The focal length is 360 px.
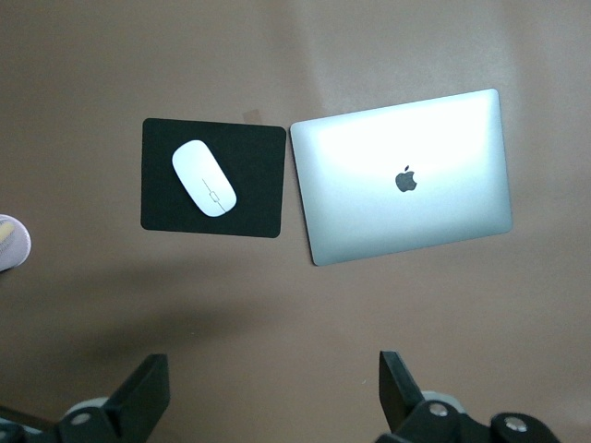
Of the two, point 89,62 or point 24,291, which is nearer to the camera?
point 89,62

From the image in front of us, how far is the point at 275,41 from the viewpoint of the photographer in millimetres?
500

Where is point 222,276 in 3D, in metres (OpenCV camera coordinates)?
(-0.115, 0.076, 0.538)

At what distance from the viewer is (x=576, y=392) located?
569 millimetres

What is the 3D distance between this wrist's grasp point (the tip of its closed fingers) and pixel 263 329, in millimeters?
399

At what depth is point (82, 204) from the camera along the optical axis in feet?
1.712

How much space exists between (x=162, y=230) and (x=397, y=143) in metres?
0.365

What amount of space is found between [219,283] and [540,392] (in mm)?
539

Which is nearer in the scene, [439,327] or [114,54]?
[114,54]

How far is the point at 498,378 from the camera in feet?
1.853

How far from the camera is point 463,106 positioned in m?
0.511

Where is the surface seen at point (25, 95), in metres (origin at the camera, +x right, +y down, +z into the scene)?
(-0.386, -0.184, 0.502)

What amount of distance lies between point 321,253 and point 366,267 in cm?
7.1

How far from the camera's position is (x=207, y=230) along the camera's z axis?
529 millimetres

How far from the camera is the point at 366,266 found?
53.9 centimetres

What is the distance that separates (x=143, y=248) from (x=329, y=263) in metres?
0.277

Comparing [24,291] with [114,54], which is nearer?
[114,54]

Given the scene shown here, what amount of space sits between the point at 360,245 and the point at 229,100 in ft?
0.926

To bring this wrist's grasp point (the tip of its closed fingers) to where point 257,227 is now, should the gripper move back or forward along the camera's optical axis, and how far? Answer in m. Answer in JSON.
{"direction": "forward", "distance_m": 0.365}

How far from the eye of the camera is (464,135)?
51.5 cm

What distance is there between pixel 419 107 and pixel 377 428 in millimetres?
502

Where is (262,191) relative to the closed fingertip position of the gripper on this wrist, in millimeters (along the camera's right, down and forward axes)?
(-42, -112, 359)

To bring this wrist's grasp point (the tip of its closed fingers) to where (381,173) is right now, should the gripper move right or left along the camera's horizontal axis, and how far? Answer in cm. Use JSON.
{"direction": "right", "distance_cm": 13.1}

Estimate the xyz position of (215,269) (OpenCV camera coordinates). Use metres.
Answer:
(-0.124, 0.065, 0.536)

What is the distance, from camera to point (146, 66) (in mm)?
501
